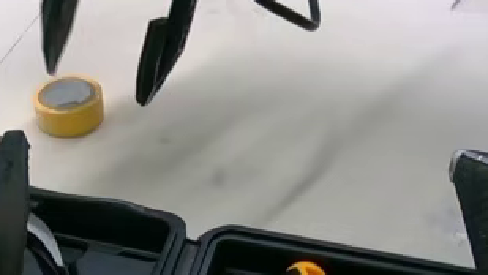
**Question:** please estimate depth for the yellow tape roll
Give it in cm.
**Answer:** roughly 39.8 cm

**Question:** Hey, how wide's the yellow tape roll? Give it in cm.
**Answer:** roughly 4.4 cm

